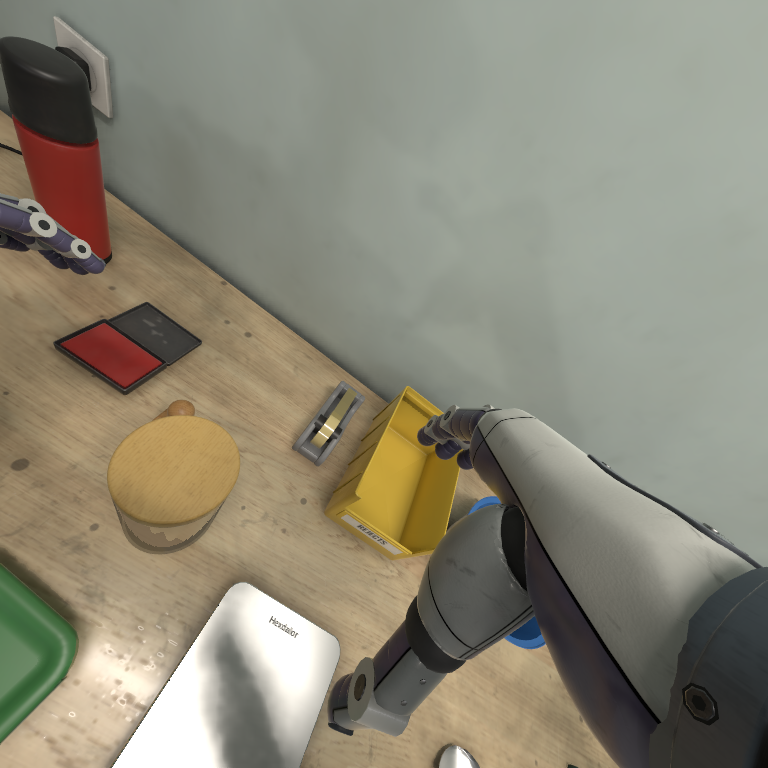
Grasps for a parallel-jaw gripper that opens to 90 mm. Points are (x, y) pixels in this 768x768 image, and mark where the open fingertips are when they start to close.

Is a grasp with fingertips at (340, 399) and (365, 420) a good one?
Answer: No

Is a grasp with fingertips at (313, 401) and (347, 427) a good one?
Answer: Yes

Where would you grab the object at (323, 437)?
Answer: [[314, 410], [345, 434]]

